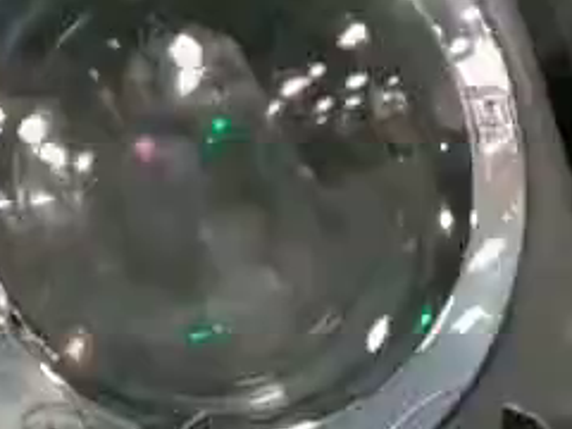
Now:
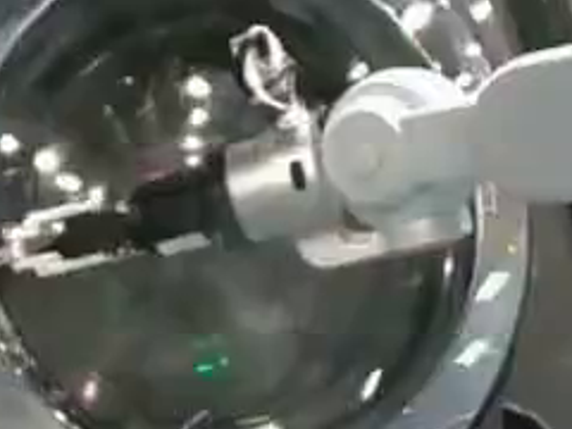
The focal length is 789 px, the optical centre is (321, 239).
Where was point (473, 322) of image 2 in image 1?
[469, 290]
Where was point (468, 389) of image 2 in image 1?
[465, 352]
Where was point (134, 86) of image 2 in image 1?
[120, 49]
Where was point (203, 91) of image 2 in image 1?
[192, 51]
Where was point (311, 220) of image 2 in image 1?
moved
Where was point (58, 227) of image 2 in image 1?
moved
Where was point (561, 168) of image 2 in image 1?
moved
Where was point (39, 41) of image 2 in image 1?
out of view
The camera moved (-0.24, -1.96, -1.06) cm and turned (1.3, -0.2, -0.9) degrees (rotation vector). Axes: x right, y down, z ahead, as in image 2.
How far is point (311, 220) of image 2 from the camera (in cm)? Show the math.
Match in image 1: it moved, so can't triangulate
Depth by eye ≈ 46.0 cm
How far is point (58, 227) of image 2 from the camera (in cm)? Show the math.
Match in image 1: it moved, so can't triangulate
Depth by eye ≈ 46.7 cm
